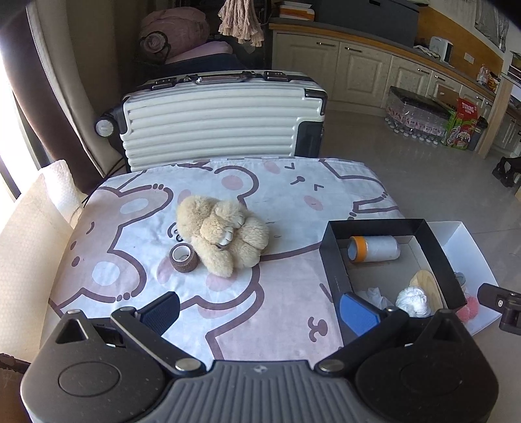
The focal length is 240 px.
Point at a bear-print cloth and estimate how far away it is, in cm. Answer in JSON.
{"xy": [293, 195], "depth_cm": 48.5}
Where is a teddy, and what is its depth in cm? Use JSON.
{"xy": [225, 234], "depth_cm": 33.8}
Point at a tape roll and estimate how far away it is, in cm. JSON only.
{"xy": [183, 257], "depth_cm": 35.9}
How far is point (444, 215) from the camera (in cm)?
73.5
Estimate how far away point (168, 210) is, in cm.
45.2
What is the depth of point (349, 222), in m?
0.349
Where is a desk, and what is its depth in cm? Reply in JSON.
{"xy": [293, 293], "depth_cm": 34.5}
